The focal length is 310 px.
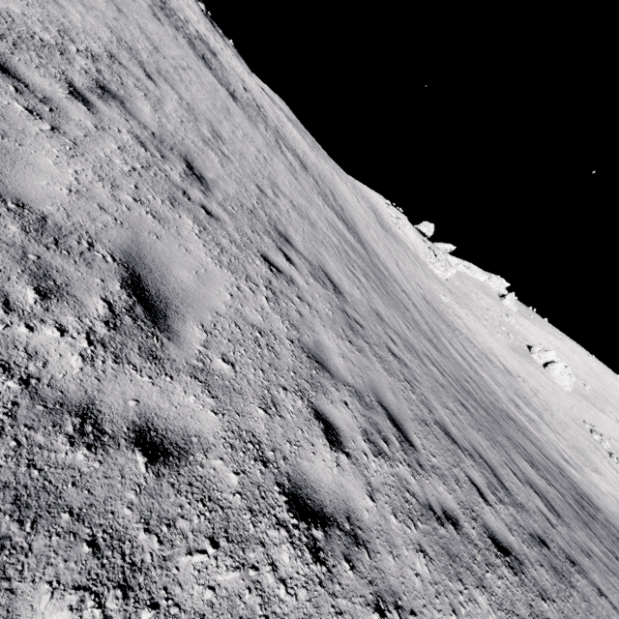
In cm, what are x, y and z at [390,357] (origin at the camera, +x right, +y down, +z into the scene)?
(194, 115, 745)

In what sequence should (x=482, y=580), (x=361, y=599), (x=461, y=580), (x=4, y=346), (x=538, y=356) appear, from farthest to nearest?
(x=538, y=356) → (x=482, y=580) → (x=461, y=580) → (x=361, y=599) → (x=4, y=346)

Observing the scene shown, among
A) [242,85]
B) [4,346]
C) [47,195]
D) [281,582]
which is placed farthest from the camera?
[242,85]

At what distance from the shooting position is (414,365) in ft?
28.9

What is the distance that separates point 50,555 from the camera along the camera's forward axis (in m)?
1.34

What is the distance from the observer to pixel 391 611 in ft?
7.98

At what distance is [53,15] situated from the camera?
572cm

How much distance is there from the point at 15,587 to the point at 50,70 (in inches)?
238

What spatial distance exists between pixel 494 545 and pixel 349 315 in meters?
4.66

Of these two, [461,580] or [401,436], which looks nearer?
[461,580]

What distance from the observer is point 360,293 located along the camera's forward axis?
9.88 m

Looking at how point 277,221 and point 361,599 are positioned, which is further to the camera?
point 277,221

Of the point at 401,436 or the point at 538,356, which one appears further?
the point at 538,356

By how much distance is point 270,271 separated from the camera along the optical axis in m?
5.45

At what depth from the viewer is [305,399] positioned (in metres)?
3.57

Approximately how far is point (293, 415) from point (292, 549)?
1.20 meters

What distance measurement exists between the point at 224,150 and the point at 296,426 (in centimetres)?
821

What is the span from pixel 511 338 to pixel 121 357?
55.6m

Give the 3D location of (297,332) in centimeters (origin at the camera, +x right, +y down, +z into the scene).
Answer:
(-18, 34, 461)

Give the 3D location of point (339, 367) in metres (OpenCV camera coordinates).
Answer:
(0.48, 0.91, 4.88)

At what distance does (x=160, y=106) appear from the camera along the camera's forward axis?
6.89 meters

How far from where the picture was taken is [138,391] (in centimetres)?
216

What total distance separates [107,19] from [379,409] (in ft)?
37.6
